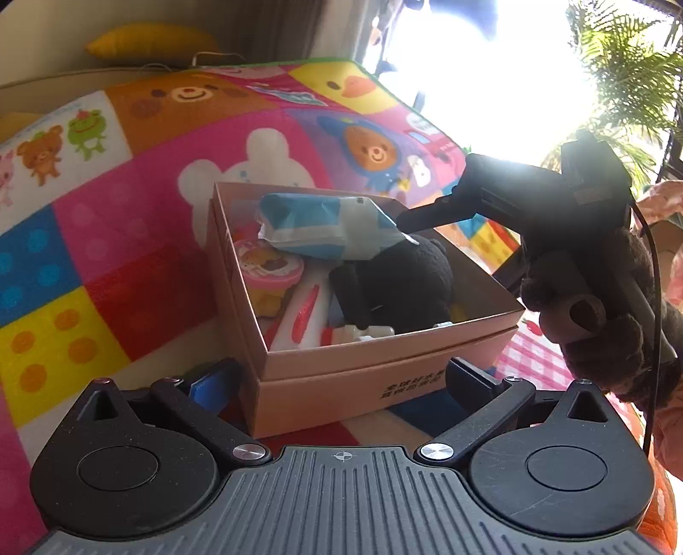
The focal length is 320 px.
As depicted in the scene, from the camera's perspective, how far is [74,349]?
152 millimetres

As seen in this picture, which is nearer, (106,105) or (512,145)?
(106,105)

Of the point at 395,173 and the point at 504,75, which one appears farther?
the point at 504,75

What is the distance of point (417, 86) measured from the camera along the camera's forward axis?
2284mm

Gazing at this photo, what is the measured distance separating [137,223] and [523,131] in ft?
6.47

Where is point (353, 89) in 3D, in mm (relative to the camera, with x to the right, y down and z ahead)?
(22, -381, 553)

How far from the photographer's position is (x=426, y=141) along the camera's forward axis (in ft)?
1.62

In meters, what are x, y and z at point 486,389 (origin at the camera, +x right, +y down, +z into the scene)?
(0.050, 0.038, 0.100)

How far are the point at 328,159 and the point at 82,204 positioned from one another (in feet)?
0.89

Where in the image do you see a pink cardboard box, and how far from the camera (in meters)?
(341, 371), 0.137 meters

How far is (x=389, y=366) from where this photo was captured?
0.487ft

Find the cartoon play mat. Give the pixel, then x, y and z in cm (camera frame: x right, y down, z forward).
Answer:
(106,238), at (-20.7, -3.8, 22.4)

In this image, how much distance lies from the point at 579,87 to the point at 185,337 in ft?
6.39

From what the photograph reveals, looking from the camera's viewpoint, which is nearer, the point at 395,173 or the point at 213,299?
the point at 213,299

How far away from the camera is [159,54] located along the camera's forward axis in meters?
0.58

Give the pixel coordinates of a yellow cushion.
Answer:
(154, 41)

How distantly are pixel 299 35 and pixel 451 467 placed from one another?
75.3 cm

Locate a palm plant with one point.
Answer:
(631, 86)

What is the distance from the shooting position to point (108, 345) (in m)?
0.17

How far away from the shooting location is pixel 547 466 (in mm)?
48

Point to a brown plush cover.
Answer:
[602,357]

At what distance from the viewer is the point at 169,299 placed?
0.710 ft

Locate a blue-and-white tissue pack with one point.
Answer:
(324,226)
